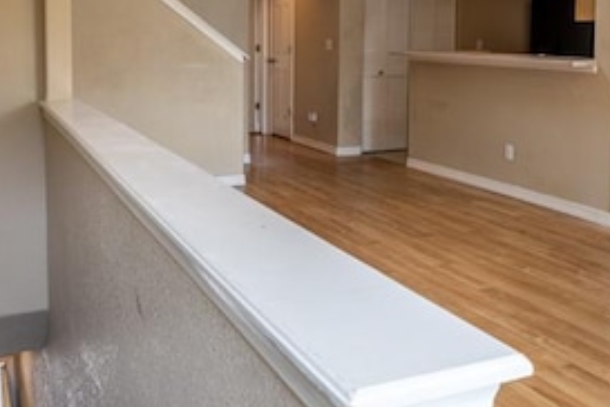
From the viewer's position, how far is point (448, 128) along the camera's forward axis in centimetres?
807

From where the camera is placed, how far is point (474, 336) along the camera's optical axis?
974 mm

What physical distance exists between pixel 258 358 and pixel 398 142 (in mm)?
9025

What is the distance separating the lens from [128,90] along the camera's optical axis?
22.8 ft

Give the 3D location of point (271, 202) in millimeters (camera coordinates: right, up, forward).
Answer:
(-226, 0, 6919)

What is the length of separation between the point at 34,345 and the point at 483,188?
4.15m

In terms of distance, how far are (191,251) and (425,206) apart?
541cm

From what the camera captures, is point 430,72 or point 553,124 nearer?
point 553,124

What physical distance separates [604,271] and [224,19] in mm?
5398

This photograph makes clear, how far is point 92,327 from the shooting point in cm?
285

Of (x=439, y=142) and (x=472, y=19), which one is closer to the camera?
(x=439, y=142)

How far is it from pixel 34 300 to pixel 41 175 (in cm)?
54

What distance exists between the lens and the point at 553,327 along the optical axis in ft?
12.9

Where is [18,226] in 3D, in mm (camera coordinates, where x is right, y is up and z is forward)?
(-1178, -109, 4185)

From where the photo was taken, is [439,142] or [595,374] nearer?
[595,374]

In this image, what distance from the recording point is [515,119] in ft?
23.2

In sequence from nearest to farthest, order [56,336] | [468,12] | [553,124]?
[56,336] → [553,124] → [468,12]

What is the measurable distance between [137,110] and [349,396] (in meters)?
6.30

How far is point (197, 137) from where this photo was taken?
23.8ft

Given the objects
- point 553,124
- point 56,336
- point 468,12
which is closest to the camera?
point 56,336

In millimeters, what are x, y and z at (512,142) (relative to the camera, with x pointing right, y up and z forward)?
(1573, 468, 7109)

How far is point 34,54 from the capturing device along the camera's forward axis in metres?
4.20

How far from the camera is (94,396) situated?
280cm
